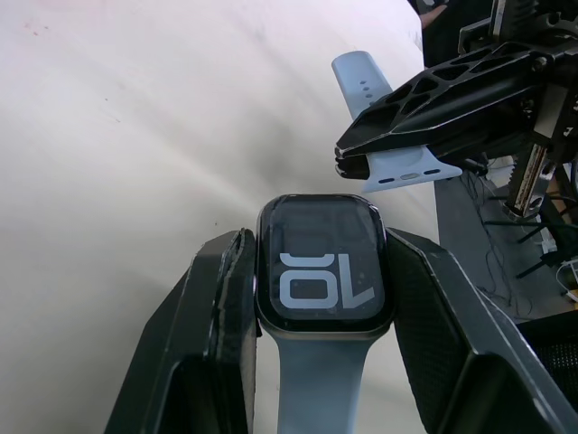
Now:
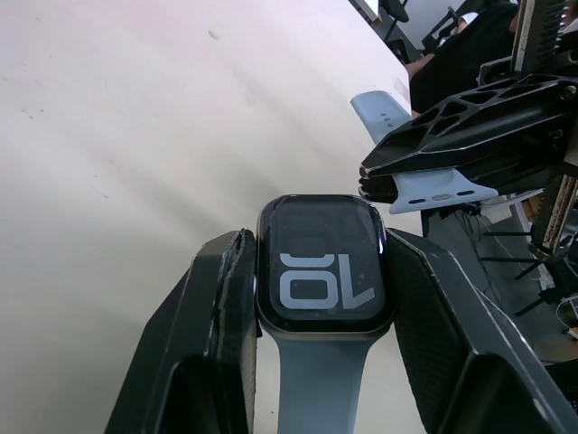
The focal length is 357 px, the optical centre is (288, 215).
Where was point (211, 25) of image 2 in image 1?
out of view
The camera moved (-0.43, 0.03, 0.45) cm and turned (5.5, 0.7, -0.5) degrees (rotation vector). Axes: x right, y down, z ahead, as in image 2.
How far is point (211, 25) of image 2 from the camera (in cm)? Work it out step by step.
Match in image 1: out of view, so can't triangulate
Depth by eye ≈ 25.6 cm
